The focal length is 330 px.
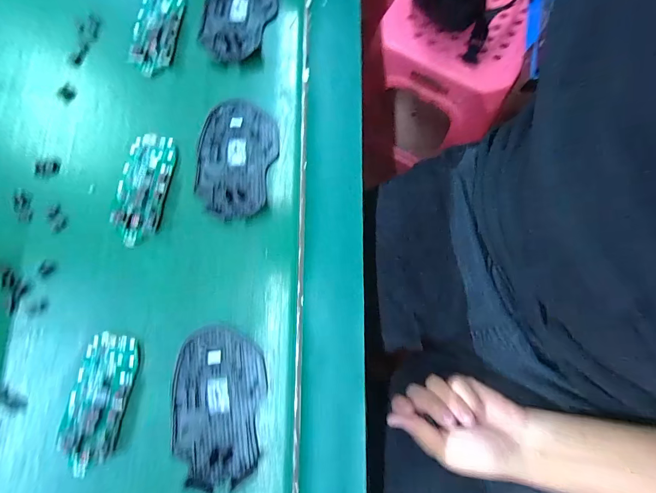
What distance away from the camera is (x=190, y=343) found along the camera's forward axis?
0.888 ft

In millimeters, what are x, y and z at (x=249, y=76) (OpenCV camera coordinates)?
(-77, -166, 324)

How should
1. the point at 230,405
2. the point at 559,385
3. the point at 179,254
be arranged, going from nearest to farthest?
1. the point at 230,405
2. the point at 179,254
3. the point at 559,385

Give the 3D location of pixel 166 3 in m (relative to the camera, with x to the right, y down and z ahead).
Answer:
(-0.166, -0.251, 0.341)

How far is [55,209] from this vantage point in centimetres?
30.5

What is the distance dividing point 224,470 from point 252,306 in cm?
12.3

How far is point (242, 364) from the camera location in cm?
26.8

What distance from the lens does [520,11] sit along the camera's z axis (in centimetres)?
66.4

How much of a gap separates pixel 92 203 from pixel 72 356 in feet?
0.44

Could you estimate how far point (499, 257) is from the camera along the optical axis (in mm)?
313

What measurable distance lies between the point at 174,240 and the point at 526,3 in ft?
2.61

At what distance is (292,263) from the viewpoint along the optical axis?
11.49 inches

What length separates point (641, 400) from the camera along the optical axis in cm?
28.4

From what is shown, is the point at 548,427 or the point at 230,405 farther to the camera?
the point at 548,427

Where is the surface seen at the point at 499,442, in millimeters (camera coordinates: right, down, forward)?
(156, 178, 300)

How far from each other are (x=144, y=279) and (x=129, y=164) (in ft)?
0.36

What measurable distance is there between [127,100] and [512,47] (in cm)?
67.8

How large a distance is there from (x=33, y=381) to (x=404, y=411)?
33.0 cm

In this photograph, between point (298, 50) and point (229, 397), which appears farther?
point (298, 50)

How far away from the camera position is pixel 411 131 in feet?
3.82

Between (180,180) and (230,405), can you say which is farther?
(180,180)

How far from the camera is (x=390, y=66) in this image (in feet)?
2.29

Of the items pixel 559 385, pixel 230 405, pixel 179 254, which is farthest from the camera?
pixel 559 385
